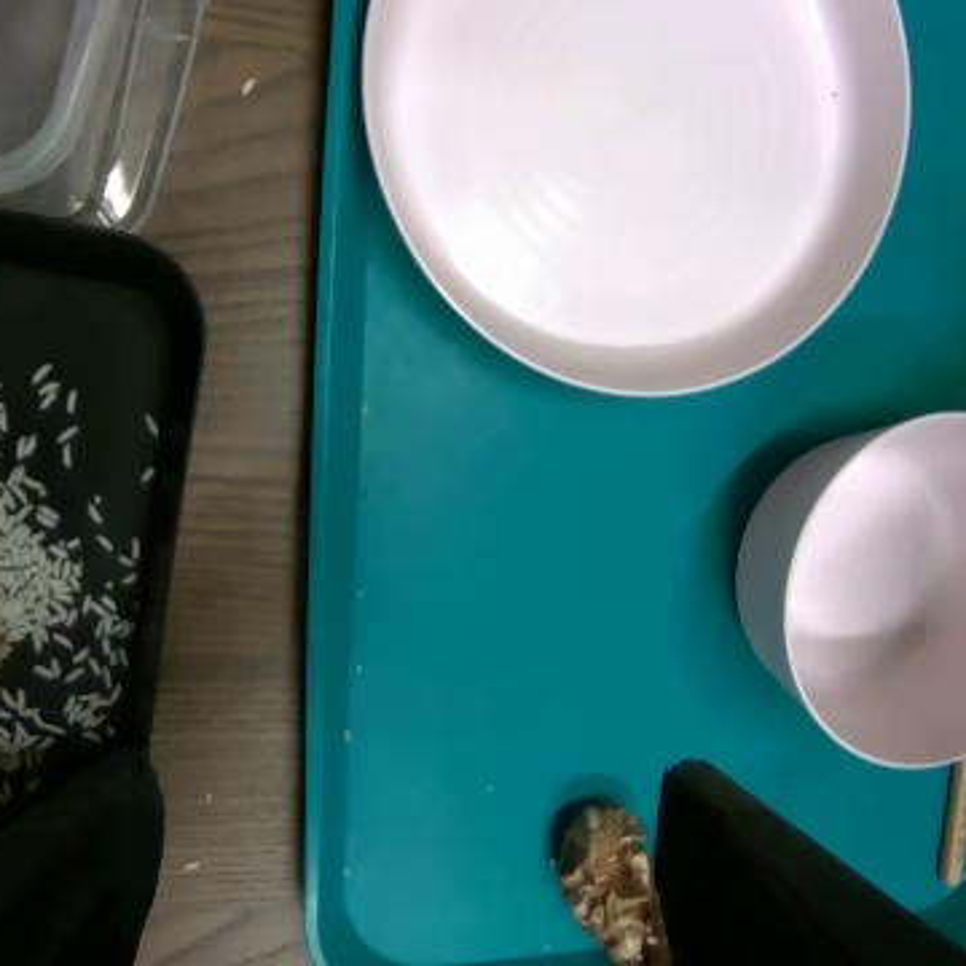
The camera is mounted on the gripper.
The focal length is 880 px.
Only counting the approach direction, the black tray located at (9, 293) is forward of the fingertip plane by 18.3 cm.
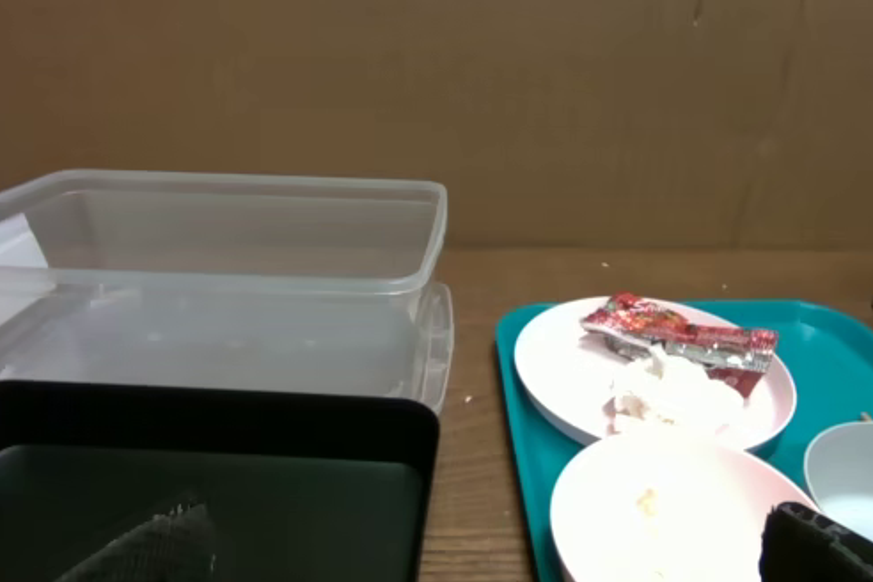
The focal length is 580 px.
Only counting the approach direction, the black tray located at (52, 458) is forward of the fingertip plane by 18.5 cm.
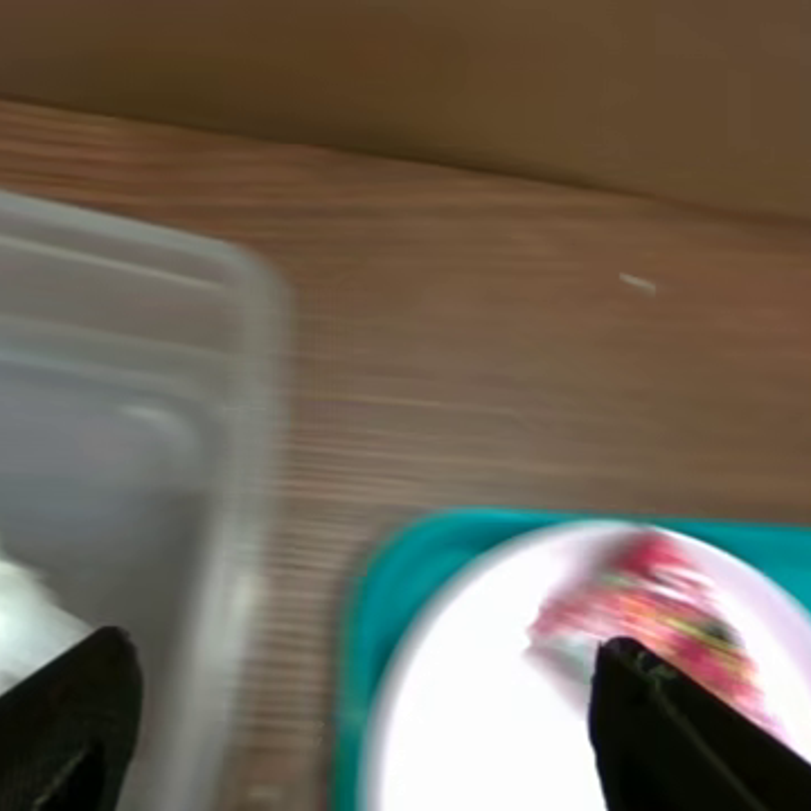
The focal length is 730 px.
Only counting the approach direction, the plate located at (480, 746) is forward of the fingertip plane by 10.9 cm.
